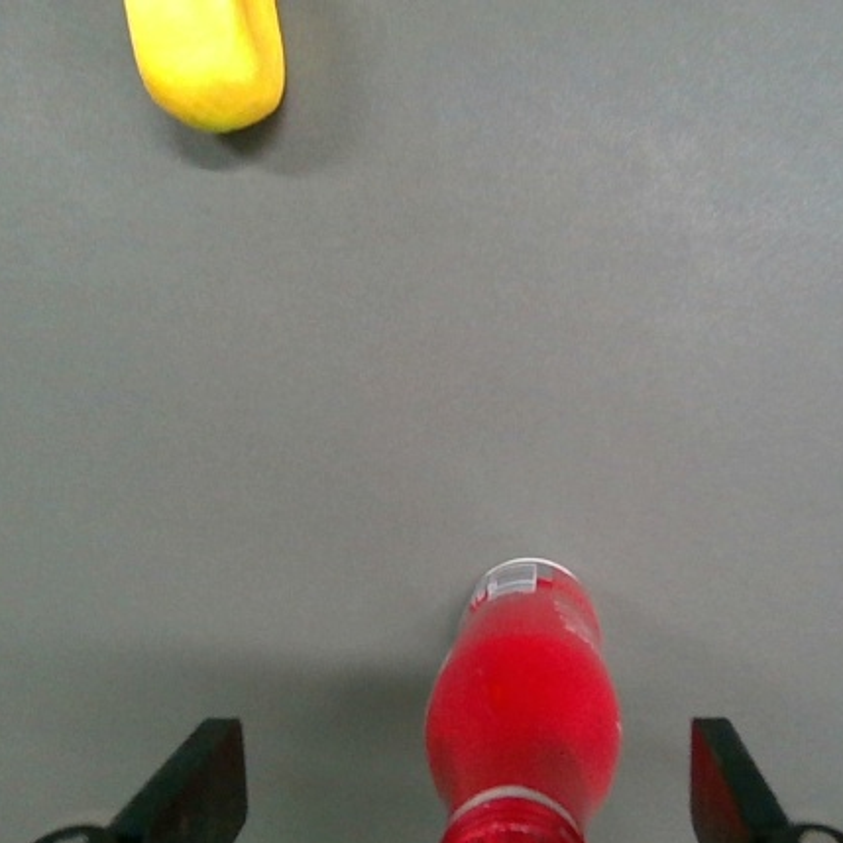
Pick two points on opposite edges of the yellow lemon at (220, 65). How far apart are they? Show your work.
Actual span ≈ 4.9 cm
Endpoints: (138, 65), (285, 65)
Span in the image = 285 - 138 = 147 px
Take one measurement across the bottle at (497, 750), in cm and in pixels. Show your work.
Actual span ≈ 4.5 cm
Endpoints: (427, 750), (618, 750)
Span in the image = 618 - 427 = 191 px
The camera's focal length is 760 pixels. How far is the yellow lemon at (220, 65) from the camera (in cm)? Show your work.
Depth = focal length * actual span / span in the image = 760 * 4.9 / 147 = 25.3 cm
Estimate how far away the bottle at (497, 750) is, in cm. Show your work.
Depth = focal length * actual span / span in the image = 760 * 4.5 / 191 = 17.9 cm
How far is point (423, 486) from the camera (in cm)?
30.4
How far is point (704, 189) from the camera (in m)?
0.293
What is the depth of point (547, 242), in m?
0.296
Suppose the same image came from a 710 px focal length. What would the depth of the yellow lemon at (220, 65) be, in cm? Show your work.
Depth = focal length * actual span / span in the image = 710 * 4.9 / 147 = 23.7 cm
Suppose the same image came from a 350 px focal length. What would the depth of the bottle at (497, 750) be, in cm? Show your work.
Depth = focal length * actual span / span in the image = 350 * 4.5 / 191 = 8.2 cm
